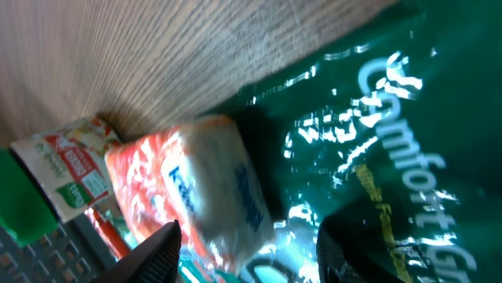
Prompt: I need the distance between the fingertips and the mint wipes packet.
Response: 6 cm

